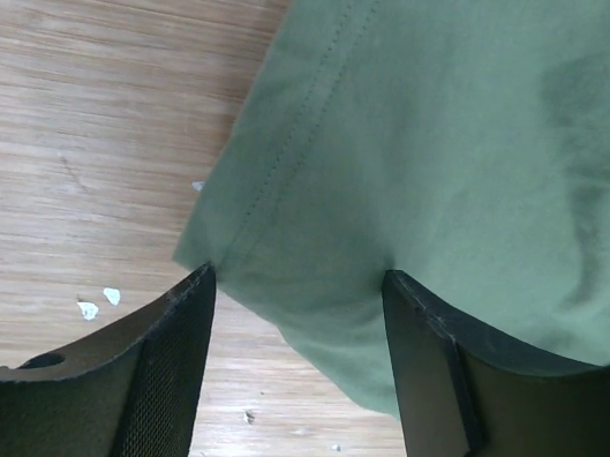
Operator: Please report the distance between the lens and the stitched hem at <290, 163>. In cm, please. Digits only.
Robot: 14.3
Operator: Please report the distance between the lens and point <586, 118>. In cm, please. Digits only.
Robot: 14.1
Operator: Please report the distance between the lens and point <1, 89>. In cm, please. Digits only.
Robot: 13.2
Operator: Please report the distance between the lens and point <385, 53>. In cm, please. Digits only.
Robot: 13.1
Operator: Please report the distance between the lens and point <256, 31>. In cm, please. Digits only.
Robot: 13.6
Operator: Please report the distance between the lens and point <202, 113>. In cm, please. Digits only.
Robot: 14.3
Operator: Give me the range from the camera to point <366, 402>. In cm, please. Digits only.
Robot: 18.3
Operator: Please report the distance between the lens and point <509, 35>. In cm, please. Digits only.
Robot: 13.1
